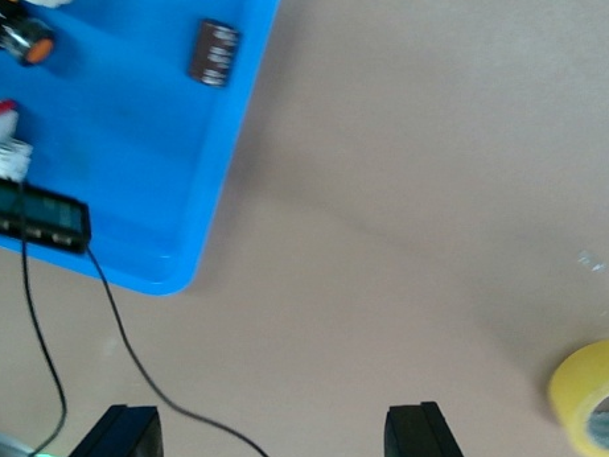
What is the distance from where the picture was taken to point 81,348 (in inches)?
20.13

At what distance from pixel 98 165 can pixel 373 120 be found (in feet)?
0.756

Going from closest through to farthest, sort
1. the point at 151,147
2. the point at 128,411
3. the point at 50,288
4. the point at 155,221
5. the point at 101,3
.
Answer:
the point at 128,411, the point at 101,3, the point at 151,147, the point at 155,221, the point at 50,288

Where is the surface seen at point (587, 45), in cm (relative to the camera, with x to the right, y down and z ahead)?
(20.7, -13.4, 37.3)

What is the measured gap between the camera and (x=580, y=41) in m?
0.372

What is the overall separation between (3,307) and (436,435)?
0.480m

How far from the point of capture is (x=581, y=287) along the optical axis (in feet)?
1.494

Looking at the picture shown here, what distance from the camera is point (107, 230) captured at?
452 mm

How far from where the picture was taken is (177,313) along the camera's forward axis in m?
0.489

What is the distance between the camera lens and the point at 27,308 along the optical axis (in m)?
0.495

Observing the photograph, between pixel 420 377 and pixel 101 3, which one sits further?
pixel 420 377

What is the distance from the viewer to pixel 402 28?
0.374m

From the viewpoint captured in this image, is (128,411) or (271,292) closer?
(128,411)

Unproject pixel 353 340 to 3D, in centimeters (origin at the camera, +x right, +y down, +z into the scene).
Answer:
(4.7, 10.8, 49.1)

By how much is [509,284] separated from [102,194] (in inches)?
14.46

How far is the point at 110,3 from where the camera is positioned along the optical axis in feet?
1.235

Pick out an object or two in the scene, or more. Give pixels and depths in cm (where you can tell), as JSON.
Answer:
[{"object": "blue tray", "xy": [132, 140], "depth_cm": 41.9}, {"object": "black cable", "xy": [147, 378]}]

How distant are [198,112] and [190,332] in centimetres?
21.4
